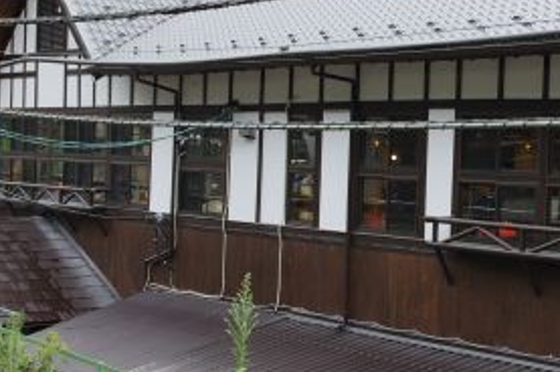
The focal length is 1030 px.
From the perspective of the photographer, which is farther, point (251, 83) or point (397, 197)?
point (251, 83)

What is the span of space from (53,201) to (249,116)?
717 centimetres

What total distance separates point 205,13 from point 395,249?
9.32 metres

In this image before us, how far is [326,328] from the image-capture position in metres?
15.7

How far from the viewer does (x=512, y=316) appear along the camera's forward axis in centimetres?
1291

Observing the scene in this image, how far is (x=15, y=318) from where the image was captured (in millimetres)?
13042

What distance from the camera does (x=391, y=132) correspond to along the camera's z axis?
14.7 m

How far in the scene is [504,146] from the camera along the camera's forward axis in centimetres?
1297

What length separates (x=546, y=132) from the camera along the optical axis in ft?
40.8

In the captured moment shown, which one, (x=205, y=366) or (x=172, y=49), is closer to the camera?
(x=205, y=366)

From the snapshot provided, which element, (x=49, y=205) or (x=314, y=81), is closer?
(x=314, y=81)

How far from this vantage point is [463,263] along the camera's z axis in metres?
13.5

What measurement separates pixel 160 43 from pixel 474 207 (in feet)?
29.7

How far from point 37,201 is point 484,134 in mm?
12738

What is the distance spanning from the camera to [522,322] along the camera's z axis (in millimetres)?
12763

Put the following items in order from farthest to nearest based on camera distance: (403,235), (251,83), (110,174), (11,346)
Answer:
(110,174), (251,83), (403,235), (11,346)

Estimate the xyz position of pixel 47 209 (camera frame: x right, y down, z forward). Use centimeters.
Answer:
(-504, 51, 2339)

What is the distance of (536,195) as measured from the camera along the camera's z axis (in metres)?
12.5

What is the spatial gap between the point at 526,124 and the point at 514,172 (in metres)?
4.54

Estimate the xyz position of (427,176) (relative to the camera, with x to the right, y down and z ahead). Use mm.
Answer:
(2031, -125, 14042)

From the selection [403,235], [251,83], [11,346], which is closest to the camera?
[11,346]

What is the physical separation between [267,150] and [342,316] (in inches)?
127

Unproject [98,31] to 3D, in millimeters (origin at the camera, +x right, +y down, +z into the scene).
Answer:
(-3690, -3176, 21733)
